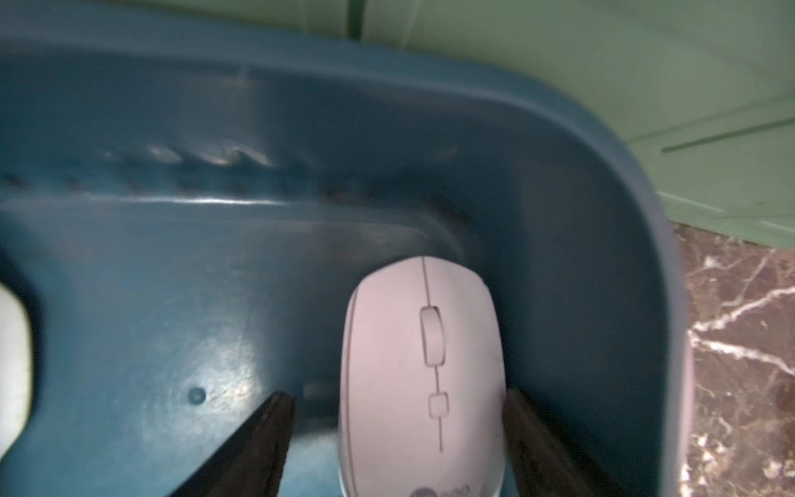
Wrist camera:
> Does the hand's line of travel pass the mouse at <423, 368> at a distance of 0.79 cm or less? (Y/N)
N.
